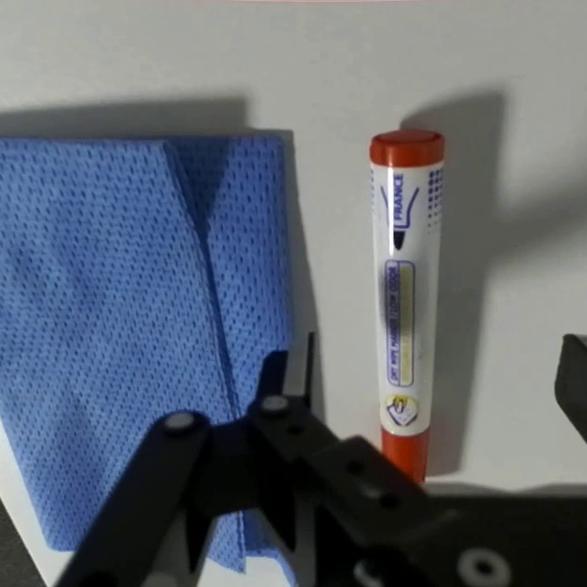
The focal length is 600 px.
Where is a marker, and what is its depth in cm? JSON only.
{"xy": [405, 149], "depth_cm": 15.5}
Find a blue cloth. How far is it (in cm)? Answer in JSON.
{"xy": [112, 239], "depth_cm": 19.9}
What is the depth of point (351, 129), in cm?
17.8
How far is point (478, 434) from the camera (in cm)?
21.9
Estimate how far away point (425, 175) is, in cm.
15.8
